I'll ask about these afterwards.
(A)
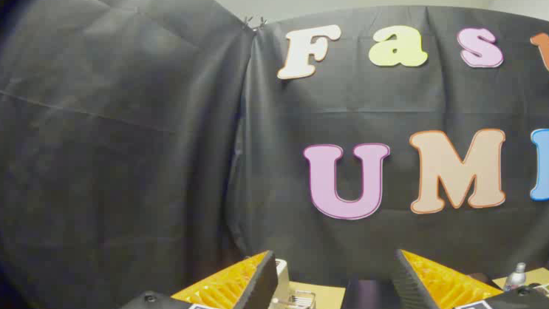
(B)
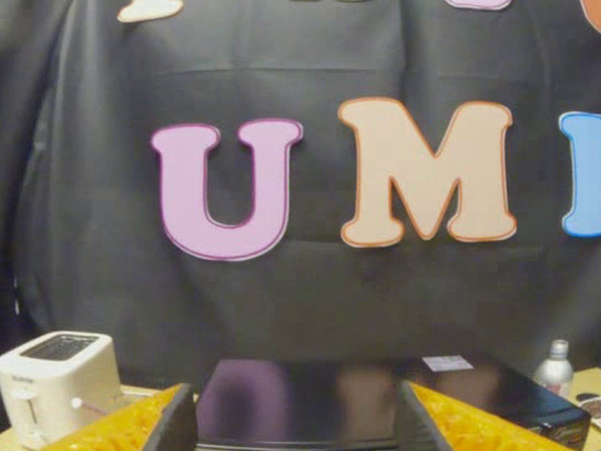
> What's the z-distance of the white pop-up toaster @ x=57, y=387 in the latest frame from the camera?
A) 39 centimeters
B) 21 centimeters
A
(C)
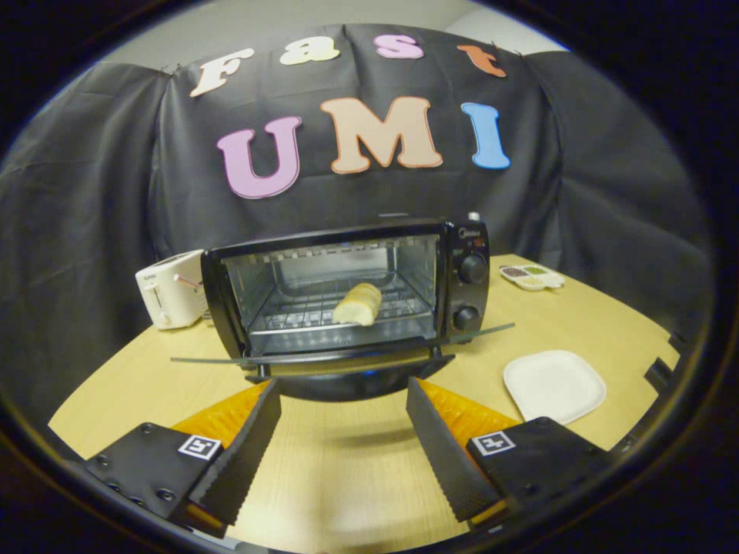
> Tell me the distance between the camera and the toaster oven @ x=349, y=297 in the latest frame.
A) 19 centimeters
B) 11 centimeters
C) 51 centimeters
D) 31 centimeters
D
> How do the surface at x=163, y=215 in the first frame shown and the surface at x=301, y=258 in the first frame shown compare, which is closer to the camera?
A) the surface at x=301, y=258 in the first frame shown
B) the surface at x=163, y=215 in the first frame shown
B
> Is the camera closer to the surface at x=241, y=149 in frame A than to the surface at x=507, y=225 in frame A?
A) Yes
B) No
B
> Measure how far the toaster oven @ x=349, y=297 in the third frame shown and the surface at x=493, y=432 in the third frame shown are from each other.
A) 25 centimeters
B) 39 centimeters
A
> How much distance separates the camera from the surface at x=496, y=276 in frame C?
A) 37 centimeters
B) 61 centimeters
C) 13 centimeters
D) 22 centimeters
B
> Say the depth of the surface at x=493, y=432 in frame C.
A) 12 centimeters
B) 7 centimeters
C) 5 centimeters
B
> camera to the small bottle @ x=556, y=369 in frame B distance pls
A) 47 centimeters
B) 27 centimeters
A
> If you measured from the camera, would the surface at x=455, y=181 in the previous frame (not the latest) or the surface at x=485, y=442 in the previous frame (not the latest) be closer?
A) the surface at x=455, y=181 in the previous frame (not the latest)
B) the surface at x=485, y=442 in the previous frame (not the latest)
B
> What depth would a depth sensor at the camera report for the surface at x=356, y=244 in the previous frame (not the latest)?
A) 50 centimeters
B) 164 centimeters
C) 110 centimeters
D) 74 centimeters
D
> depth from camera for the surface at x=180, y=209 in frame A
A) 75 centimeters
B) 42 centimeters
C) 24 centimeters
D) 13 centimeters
A
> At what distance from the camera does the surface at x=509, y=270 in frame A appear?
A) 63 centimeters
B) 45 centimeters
B
